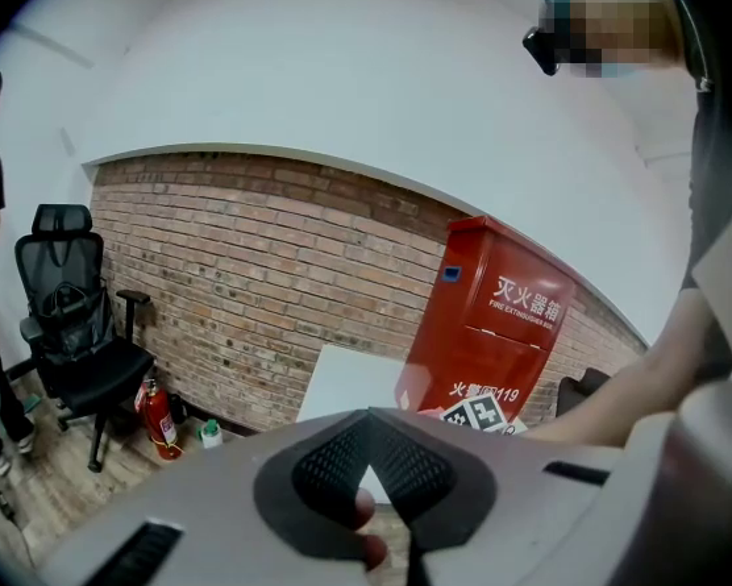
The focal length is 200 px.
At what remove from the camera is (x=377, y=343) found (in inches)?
32.96

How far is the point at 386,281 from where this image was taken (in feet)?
2.625

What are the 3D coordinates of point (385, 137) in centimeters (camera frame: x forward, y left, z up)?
(58.3, -6.3, 52.2)

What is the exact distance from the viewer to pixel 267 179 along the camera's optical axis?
71.3cm

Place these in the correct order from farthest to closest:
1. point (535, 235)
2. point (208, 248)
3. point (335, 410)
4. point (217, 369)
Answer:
point (217, 369)
point (208, 248)
point (535, 235)
point (335, 410)

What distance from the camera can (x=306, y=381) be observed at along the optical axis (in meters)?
0.850

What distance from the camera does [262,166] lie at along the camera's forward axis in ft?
2.302

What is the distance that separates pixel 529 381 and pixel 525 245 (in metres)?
0.356

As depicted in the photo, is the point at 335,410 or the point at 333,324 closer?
the point at 335,410

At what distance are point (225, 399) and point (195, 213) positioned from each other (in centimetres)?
94.5

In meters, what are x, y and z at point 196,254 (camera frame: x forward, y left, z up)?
(0.737, 0.758, 0.187)

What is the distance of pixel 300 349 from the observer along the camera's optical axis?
824 mm

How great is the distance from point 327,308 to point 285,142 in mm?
632

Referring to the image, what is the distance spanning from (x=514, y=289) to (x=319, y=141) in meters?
0.710

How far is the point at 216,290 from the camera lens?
2.514 feet

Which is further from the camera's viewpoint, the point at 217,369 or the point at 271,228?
the point at 217,369

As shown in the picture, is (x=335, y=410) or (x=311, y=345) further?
(x=311, y=345)

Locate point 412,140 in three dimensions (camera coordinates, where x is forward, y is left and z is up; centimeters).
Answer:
(58.7, -15.7, 52.2)

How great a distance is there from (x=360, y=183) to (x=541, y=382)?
4.888 ft

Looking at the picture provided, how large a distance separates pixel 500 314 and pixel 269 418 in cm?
113.9

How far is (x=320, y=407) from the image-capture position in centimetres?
45.0

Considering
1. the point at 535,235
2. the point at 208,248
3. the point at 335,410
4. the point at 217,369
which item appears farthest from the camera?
the point at 217,369

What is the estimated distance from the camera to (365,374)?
0.666 meters
